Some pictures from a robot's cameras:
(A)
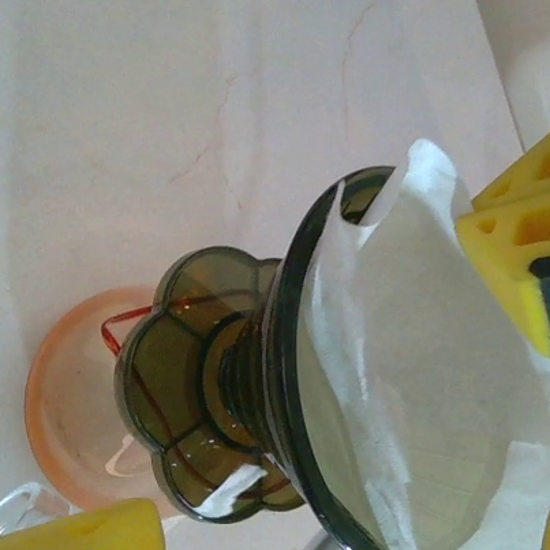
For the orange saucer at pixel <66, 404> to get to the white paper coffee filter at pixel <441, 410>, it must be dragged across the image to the right.
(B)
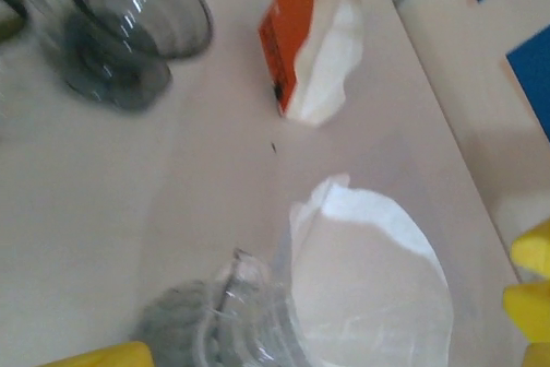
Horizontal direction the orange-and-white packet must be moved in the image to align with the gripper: right.
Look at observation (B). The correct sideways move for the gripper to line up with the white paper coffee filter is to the right.
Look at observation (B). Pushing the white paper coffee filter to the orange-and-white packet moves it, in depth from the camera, farther
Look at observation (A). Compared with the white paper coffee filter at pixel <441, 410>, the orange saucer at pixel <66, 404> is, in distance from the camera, farther.
